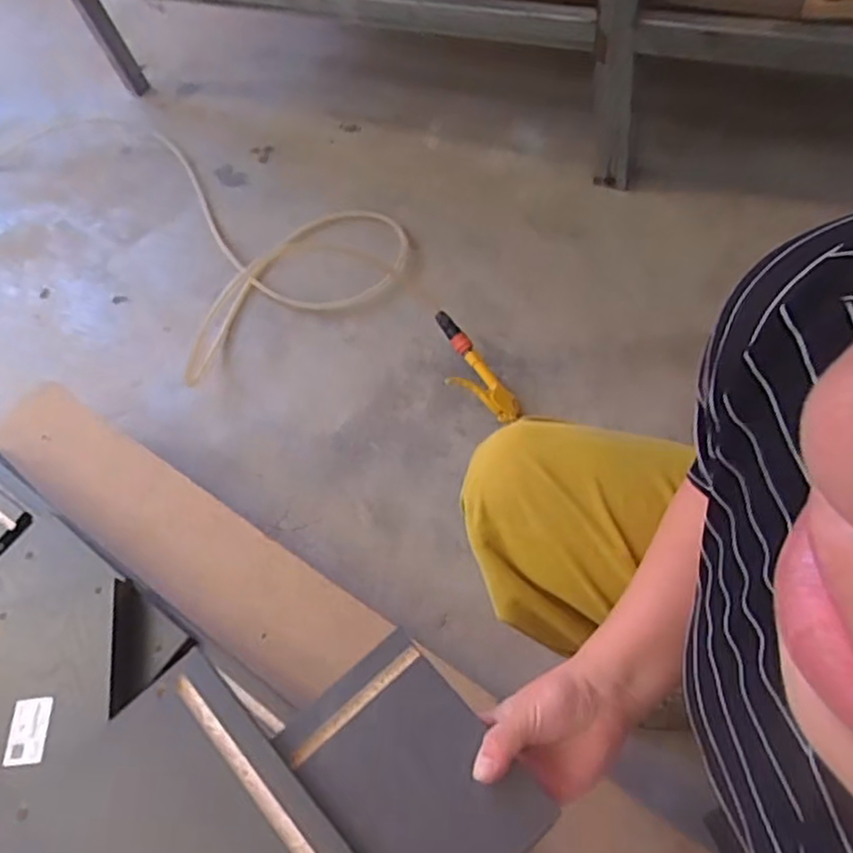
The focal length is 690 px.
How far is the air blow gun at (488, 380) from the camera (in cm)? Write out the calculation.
Endpoints: (436, 314), (518, 419)
True size ≈ 21.1 cm
Size in pixels = sqrt((518 - 436)^2 + (419 - 314)^2) = 133 px
Depth = focal length * true size / size in pixels = 690 * 21.1 / 133 = 109.5 cm
